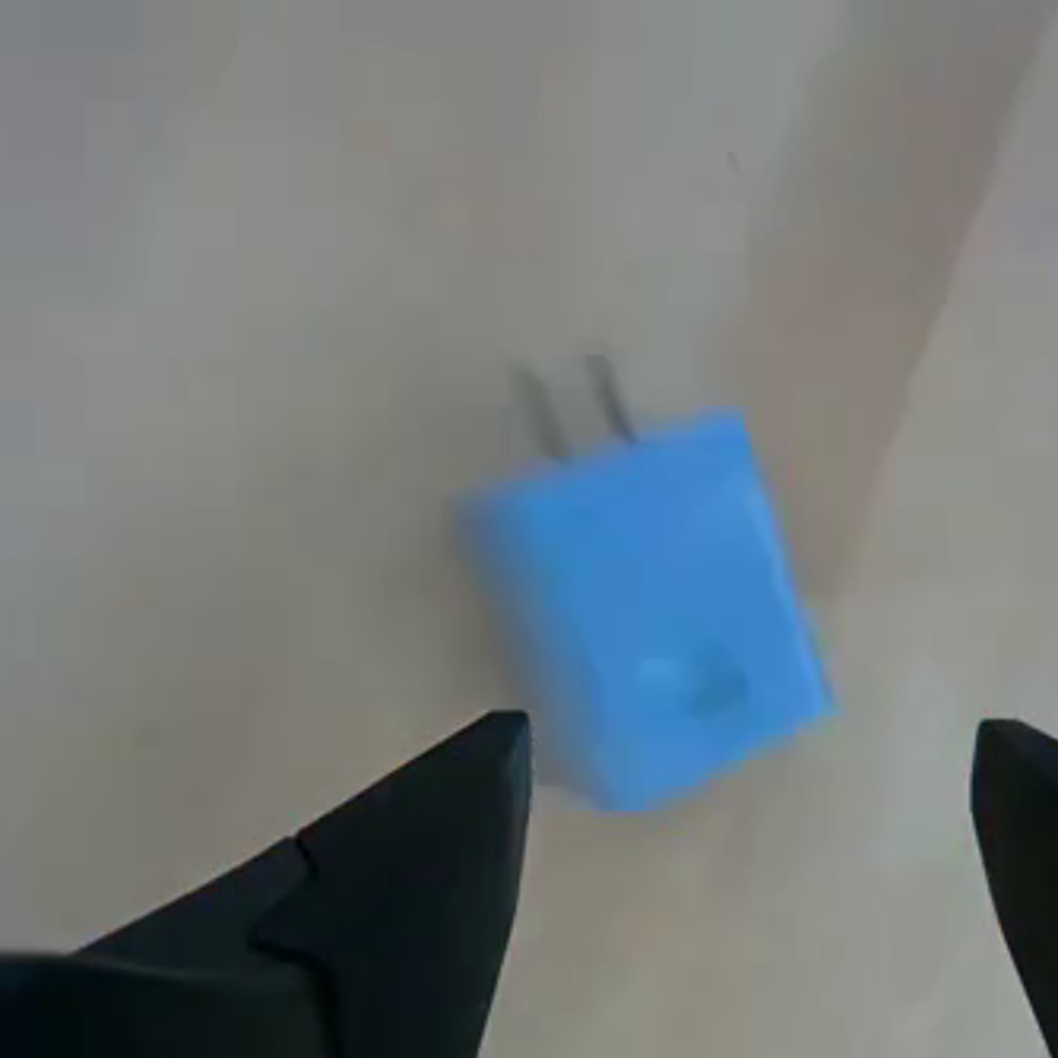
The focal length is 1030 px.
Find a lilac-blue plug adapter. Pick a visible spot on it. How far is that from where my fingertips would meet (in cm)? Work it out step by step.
Where the fingertips would meet: at (747, 760), depth ≈ 11.0 cm
Lilac-blue plug adapter: at (650, 609), depth ≈ 16.4 cm
Ahead = object depth − fingertip depth = 16.4 − 11.0 = 5.4 cm
Right of the fingertips ≈ -1.0 cm
Down from the fingertips ≈ -1.4 cm
Straight-line distance = √(ahead² + right² + down²) = √(5.4² + (-1.0)² + (-1.4)²) = 5.7 cm
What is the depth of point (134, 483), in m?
0.156
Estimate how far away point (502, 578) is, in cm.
17.0
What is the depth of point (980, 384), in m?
0.229
